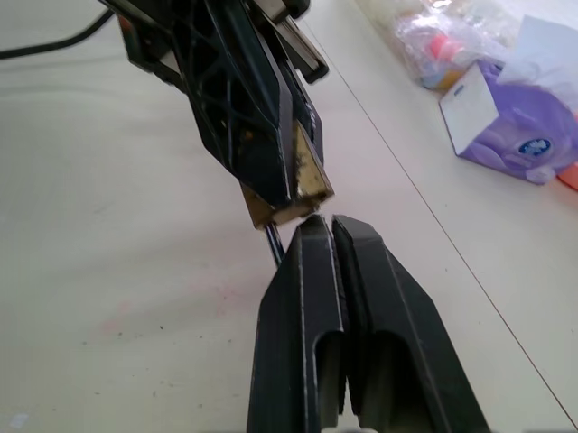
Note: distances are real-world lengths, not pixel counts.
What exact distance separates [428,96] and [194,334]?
340 mm

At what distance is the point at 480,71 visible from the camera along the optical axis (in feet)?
1.073

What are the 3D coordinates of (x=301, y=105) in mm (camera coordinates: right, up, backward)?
(5, 35, -113)

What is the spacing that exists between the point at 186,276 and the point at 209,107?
0.387 ft

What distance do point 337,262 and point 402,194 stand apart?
0.229 metres

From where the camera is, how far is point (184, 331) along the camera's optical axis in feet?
0.588

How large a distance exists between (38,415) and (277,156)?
0.149 m

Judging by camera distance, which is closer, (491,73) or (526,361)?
(526,361)

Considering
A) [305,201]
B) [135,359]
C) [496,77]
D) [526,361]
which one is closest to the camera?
[305,201]

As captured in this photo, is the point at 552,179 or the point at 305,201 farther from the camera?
the point at 552,179

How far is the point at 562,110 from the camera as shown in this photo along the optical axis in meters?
0.312

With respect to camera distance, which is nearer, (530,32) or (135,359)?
(135,359)

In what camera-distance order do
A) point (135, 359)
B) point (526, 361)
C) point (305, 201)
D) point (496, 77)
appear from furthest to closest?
point (496, 77)
point (526, 361)
point (135, 359)
point (305, 201)

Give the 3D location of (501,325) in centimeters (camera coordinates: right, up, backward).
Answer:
(14.8, -7.5, -24.1)

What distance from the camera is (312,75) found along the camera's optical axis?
0.484ft

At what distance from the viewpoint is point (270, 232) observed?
0.110 m

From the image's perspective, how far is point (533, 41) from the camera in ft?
0.981

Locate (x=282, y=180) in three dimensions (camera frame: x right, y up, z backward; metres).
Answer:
(-0.001, 0.009, -0.094)

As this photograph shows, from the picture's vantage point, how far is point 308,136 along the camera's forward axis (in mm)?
105

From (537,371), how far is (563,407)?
22mm

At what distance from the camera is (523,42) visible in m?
0.301

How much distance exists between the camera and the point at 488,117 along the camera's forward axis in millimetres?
306

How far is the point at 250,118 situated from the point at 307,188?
2.4 cm
